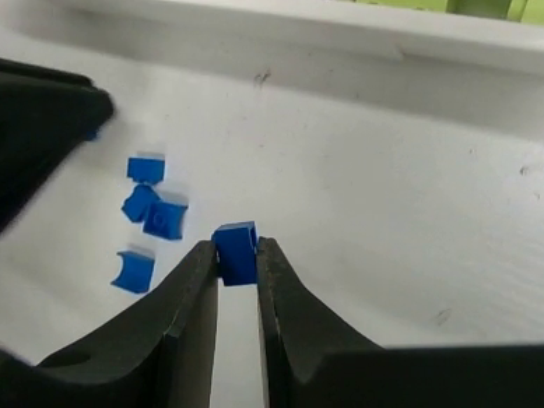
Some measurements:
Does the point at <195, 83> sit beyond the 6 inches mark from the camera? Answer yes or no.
yes

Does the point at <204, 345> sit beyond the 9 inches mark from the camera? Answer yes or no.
no

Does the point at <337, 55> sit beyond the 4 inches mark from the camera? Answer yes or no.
yes

